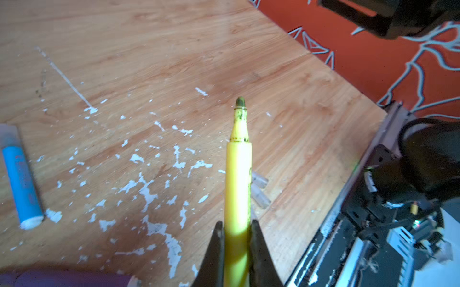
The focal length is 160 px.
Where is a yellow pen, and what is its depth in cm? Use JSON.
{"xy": [237, 216], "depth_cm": 7.8}
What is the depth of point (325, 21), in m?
0.499
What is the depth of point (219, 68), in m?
0.362
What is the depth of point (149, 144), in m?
0.244
